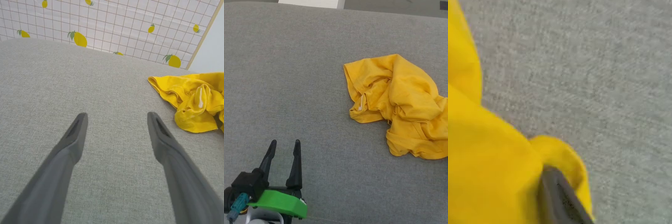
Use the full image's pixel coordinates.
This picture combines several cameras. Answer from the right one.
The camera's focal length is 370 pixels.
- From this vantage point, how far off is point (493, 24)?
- Roughly 10.5 cm.
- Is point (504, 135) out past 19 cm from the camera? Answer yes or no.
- No.
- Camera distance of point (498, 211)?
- Roughly 9.5 cm.
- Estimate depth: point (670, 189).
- Roughly 10.8 cm.
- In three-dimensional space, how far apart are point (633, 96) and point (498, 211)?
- Roughly 4.9 cm.
